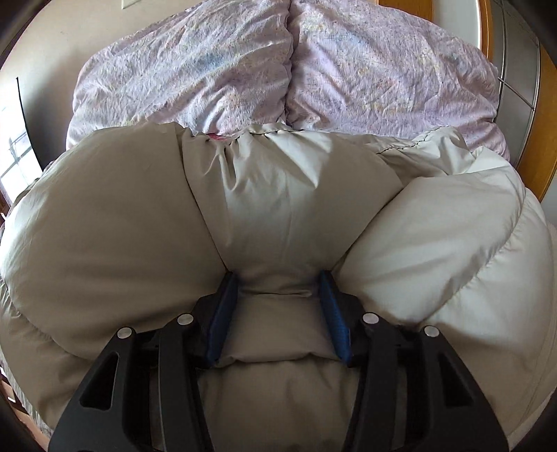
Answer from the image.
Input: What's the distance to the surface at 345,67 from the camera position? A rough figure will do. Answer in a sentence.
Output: The surface at 345,67 sits about 28 cm away.
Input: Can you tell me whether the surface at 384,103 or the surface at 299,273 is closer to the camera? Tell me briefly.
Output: The surface at 299,273.
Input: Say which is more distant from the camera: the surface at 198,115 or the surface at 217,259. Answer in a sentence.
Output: The surface at 198,115 is further away.
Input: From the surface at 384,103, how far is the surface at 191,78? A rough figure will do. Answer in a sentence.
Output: I'd say 35 cm.
